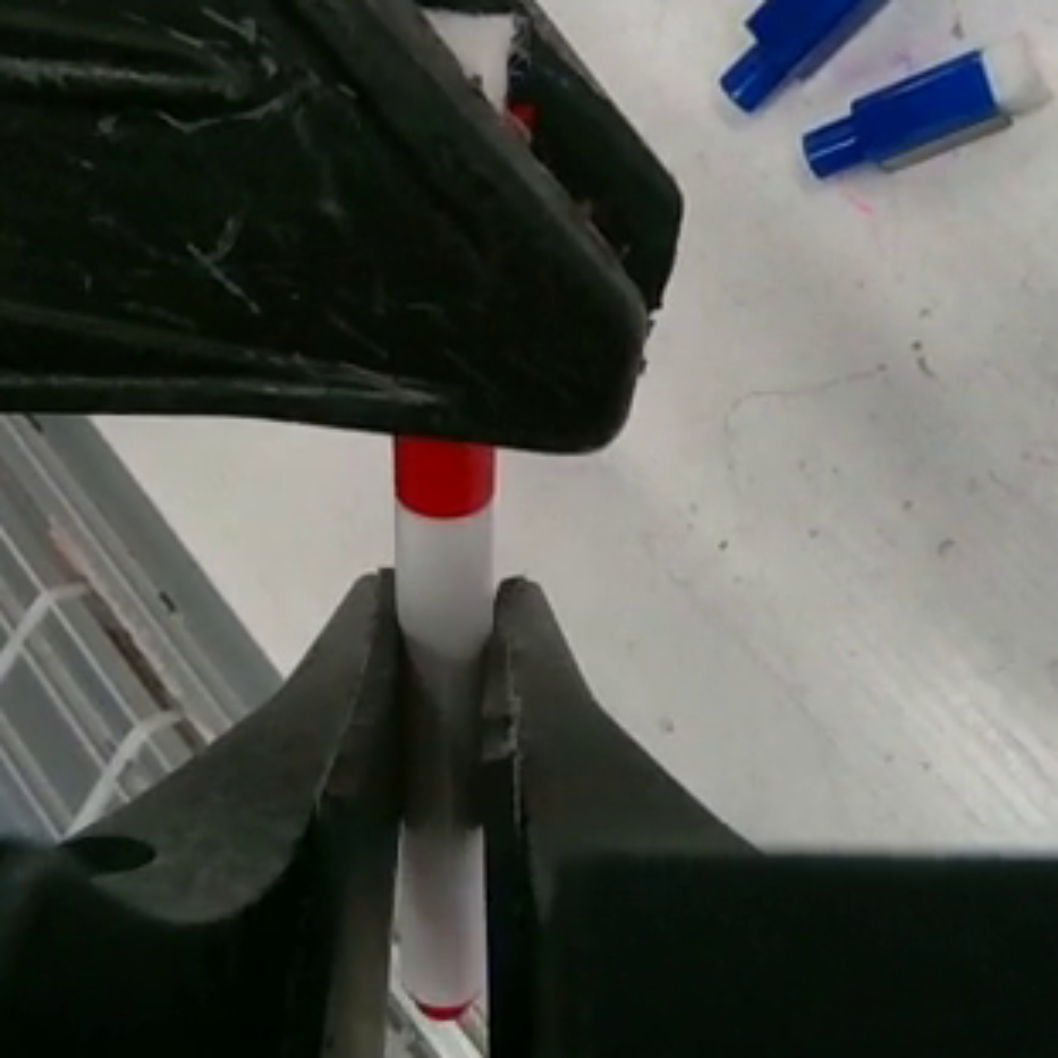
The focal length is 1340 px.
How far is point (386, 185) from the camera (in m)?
0.091
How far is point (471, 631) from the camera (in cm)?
13.3
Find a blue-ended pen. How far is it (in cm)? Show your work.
Position in the image: (974, 93)
Edge pixels: (807, 160), (1038, 68)
Apparent size = sqrt((1038 - 807)^2 + (160 - 68)^2) = 249 px
True size: about 4.0 cm
Depth = focal length * true size / apparent size = 1340 * 4.0 / 249 = 21.5 cm
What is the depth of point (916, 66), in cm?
23.2
